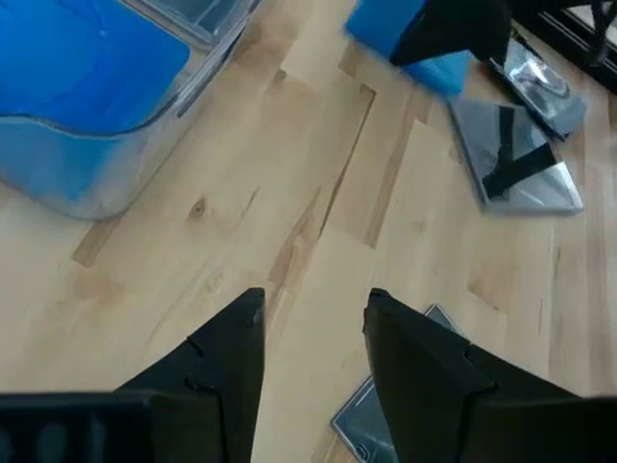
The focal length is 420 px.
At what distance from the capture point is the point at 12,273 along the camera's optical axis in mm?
210

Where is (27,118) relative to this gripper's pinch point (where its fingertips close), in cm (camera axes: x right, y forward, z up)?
(-13.3, 7.4, 7.3)

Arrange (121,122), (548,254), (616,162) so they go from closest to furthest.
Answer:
1. (121,122)
2. (548,254)
3. (616,162)

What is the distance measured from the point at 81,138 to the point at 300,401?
0.191 metres

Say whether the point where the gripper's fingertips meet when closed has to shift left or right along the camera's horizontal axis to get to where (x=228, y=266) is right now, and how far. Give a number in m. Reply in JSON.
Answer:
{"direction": "left", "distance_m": 0.055}

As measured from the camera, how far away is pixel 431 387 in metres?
0.073

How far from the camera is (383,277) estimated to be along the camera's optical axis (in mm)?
316

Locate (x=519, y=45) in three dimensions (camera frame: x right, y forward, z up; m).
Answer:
(0.266, 0.545, 0.235)

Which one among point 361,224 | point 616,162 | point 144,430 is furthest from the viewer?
point 616,162

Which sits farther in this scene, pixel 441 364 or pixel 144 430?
pixel 441 364

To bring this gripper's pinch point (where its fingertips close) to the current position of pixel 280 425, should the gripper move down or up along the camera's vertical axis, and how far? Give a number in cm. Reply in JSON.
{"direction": "down", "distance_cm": 9.4}

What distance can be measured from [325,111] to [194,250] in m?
0.173

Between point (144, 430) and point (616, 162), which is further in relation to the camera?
point (616, 162)

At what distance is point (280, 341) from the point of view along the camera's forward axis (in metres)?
0.262

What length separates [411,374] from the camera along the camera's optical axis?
80 mm

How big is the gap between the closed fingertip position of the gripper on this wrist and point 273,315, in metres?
0.162

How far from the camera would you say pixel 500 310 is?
0.355 meters

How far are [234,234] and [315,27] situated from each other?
23.3 centimetres

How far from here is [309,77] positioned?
36.4cm

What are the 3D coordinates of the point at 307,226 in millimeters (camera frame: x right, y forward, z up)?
(-1, 303, 3)

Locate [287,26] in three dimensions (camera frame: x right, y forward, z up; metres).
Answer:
(-0.020, 0.377, 0.186)

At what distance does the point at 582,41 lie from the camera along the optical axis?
0.597 m

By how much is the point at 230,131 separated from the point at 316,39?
148 mm

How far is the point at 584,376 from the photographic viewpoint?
36.7cm

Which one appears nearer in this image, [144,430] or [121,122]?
[144,430]

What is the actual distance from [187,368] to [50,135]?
0.583 feet

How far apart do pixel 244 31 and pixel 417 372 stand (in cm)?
34.5
